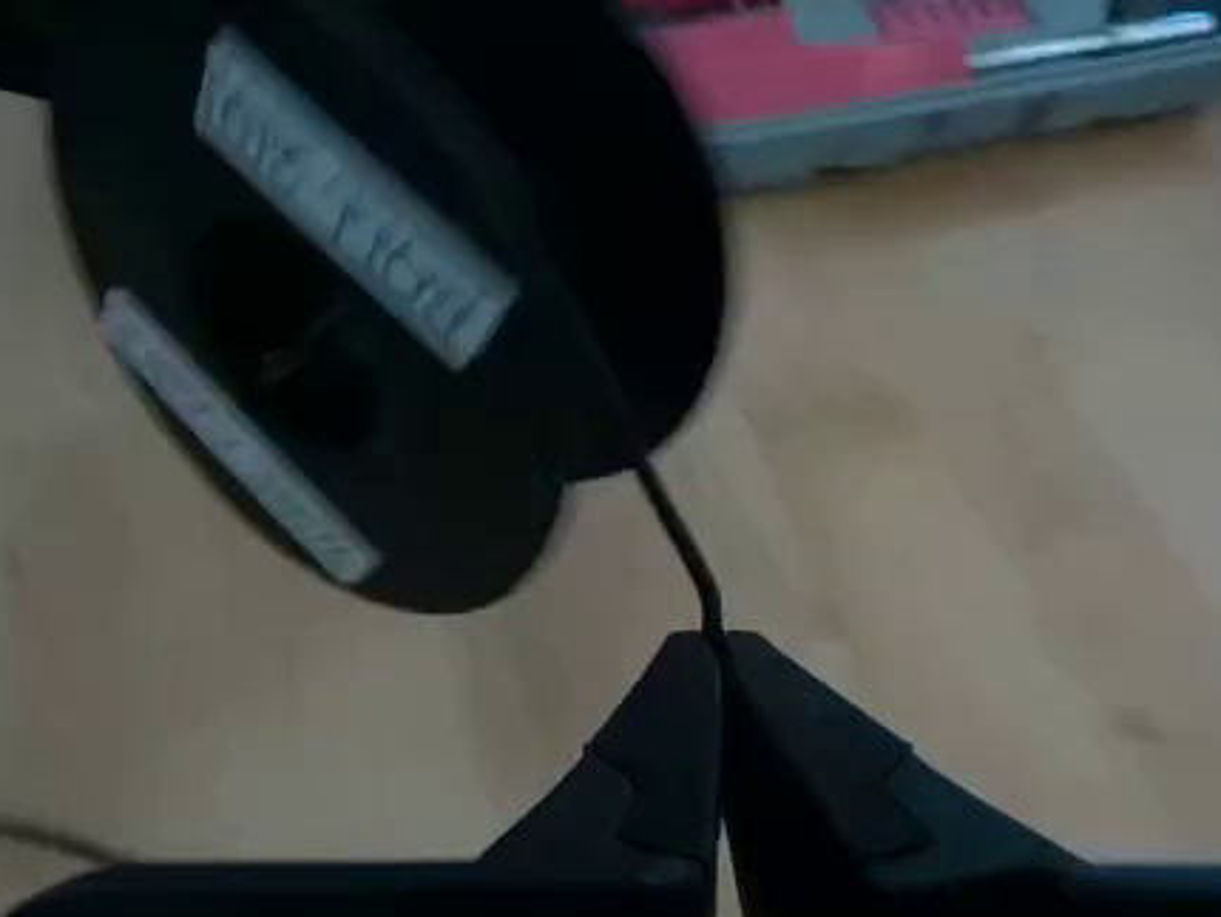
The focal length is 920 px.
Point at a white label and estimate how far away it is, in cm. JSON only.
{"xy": [140, 339], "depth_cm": 10.1}
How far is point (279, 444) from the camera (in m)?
0.098
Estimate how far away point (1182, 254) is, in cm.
26.3
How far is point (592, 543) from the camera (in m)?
0.217
